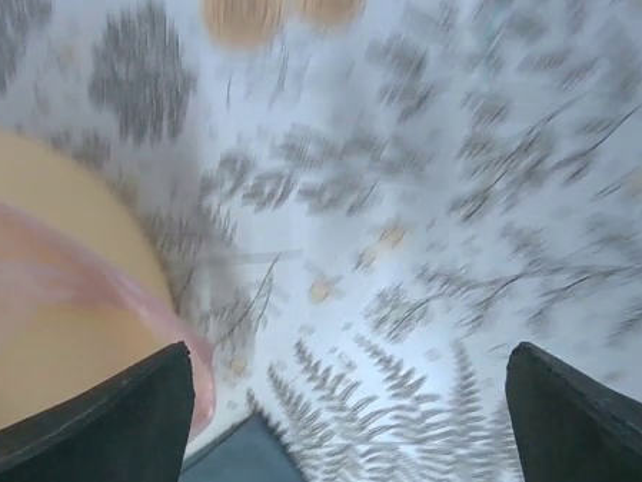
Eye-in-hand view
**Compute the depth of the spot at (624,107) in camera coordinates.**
Approximately 8.8 inches

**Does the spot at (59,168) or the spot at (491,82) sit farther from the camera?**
The spot at (59,168)

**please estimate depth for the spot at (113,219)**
Approximately 11.8 inches

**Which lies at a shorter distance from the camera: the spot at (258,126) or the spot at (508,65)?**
The spot at (508,65)

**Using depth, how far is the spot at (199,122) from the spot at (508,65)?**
Approximately 5.4 inches

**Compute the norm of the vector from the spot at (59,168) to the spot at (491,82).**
Approximately 8.0 inches

